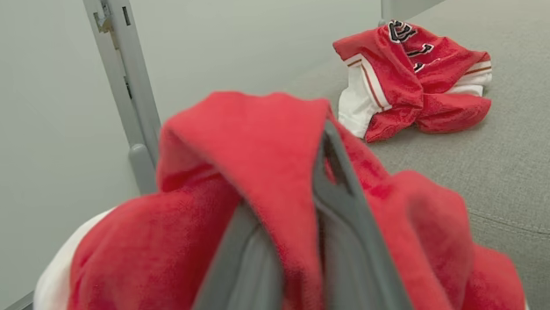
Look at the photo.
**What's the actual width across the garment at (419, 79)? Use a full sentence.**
Measured across, the garment at (419, 79) comes to 0.130 m.

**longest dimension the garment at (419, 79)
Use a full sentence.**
The overall length of the garment at (419, 79) works out to 0.185 m.

